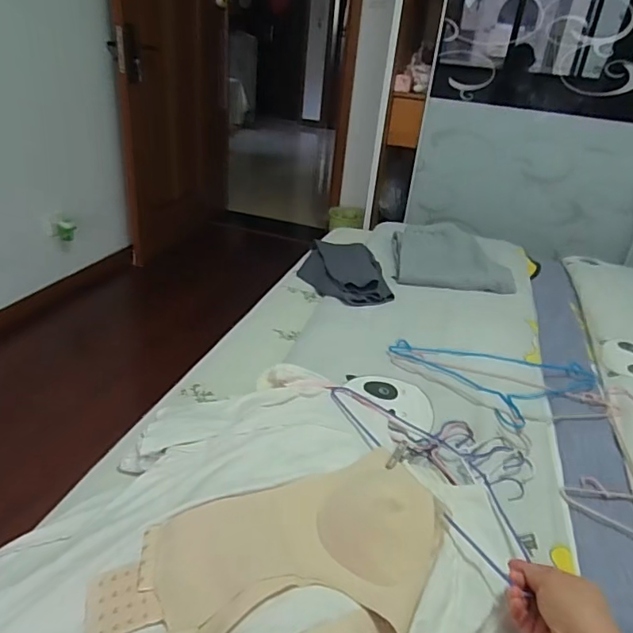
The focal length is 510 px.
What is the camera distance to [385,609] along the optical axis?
476mm

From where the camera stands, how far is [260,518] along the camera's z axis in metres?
0.58

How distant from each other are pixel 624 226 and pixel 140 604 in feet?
6.50

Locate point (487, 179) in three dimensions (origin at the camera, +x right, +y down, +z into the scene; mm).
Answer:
(671, -537, 1998)

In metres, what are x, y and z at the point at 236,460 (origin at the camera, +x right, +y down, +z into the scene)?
(-0.103, 0.187, 0.660)

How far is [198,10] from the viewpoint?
2330mm

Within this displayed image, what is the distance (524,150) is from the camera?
74.56 inches

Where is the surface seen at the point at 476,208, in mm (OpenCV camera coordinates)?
(650, -441, 2070)

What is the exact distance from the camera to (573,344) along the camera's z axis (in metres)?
1.05

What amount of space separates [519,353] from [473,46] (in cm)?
132.3

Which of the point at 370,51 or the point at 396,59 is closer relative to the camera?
the point at 396,59

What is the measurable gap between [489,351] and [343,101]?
82.35 inches

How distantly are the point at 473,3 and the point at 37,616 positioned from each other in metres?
1.99

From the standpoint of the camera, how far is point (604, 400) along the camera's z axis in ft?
2.87

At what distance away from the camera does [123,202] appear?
2.46 meters

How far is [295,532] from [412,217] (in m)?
1.80

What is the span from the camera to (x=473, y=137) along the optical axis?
1.94 m

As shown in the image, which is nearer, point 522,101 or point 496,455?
point 496,455

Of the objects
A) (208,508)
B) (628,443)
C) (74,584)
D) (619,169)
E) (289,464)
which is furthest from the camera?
(619,169)

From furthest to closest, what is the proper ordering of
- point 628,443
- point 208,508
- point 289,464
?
point 628,443, point 289,464, point 208,508

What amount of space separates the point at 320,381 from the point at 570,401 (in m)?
0.44

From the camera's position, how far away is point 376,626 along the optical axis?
1.573 ft

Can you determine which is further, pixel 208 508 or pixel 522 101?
pixel 522 101
